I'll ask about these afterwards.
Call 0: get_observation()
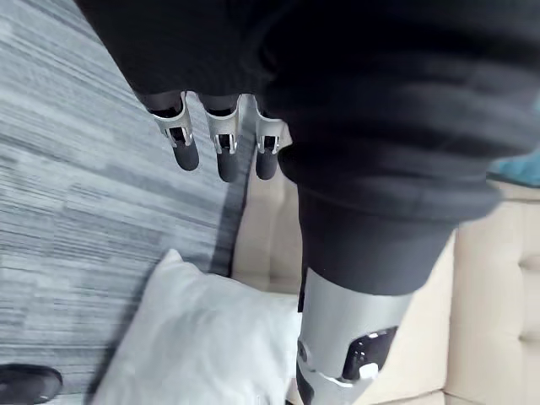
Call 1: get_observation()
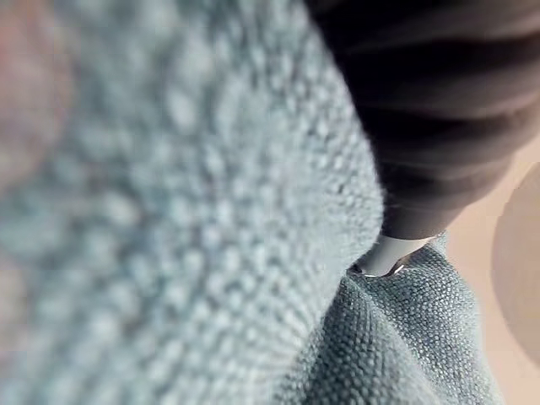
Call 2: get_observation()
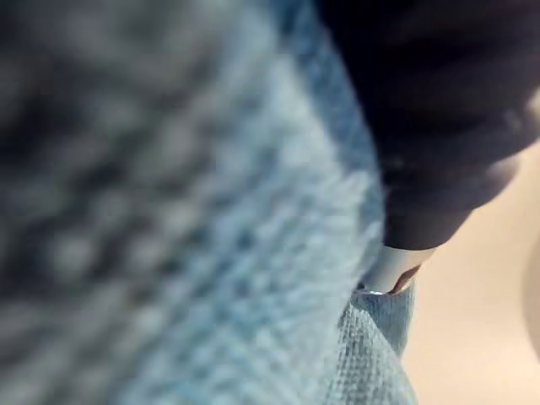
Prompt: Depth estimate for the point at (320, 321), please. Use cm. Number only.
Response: 7.8

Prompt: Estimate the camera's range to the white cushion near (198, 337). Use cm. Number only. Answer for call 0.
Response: 41.8

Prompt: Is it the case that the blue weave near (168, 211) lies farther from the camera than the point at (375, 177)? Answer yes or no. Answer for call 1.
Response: no

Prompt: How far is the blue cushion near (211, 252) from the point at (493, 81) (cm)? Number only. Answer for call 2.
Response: 8.5

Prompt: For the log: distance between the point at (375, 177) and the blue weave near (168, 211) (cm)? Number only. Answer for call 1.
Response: 5.9

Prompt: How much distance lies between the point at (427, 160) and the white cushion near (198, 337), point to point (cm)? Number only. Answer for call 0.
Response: 45.6

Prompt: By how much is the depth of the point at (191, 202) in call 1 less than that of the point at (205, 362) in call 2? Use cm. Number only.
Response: 3.1

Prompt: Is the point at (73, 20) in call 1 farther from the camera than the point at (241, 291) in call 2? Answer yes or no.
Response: no

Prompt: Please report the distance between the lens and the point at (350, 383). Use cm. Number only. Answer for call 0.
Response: 8.4

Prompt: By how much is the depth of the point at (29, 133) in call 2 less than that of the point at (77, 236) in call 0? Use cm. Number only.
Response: 44.2

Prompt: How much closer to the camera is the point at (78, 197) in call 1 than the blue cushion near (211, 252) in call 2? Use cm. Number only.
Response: 3.6

